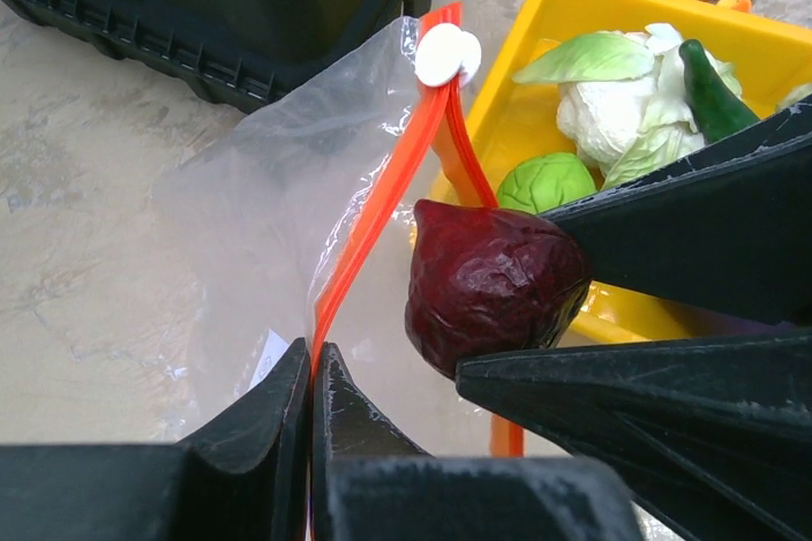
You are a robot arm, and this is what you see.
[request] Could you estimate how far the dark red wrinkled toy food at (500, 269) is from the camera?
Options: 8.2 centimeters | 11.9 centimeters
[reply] 11.9 centimeters
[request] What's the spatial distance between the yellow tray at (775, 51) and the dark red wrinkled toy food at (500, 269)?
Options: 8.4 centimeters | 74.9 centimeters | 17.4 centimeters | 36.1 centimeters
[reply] 36.1 centimeters
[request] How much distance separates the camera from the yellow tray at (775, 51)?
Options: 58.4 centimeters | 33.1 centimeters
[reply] 33.1 centimeters
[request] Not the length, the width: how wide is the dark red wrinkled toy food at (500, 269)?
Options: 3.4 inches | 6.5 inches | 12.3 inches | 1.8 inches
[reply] 1.8 inches
